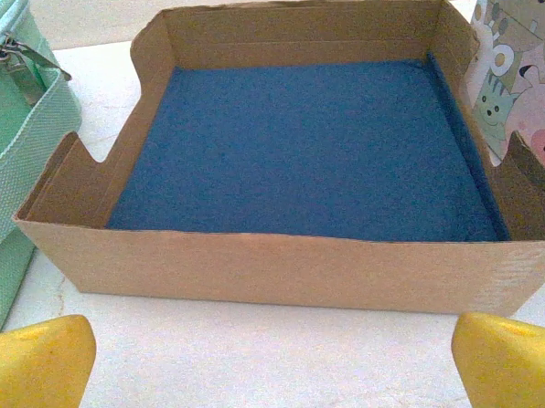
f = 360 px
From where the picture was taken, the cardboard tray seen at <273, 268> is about 13.5 cm away.
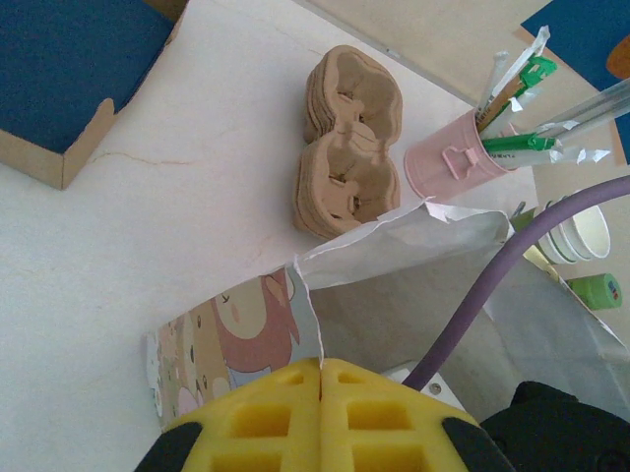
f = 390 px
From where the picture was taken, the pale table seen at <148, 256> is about 32.0 cm away.
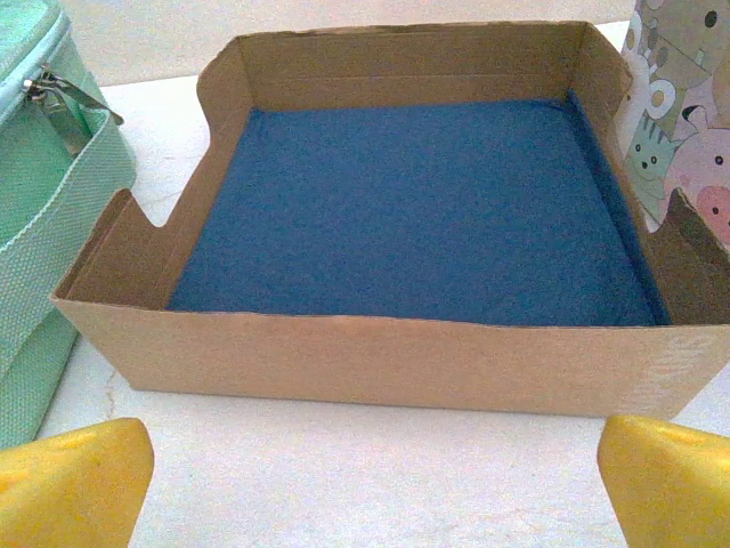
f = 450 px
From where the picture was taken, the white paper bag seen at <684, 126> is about 18.0 cm away.
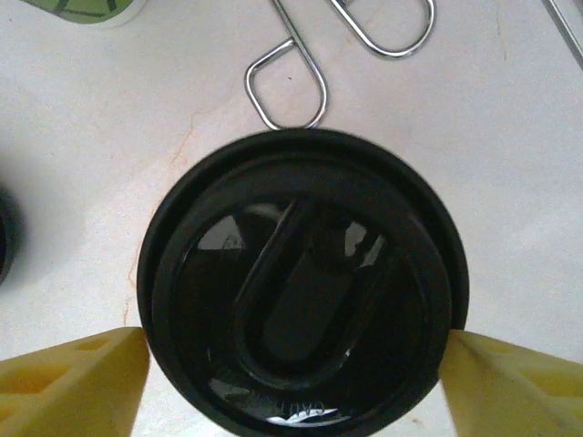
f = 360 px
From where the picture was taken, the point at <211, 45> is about 19.1 cm away.
